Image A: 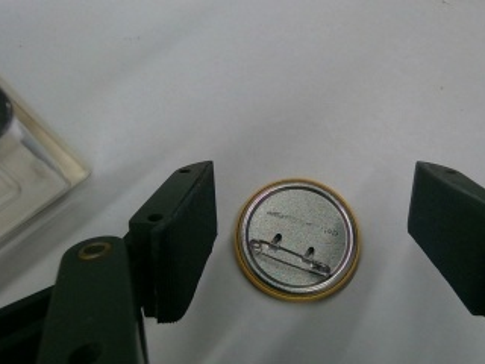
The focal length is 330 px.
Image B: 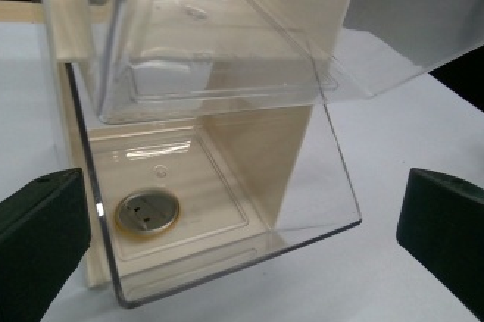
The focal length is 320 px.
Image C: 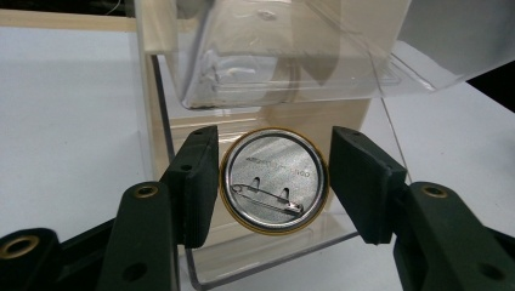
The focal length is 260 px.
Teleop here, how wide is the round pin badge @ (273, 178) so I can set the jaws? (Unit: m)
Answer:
About 0.042 m across.
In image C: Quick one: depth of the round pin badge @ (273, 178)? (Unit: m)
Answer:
Maybe 0.104 m.
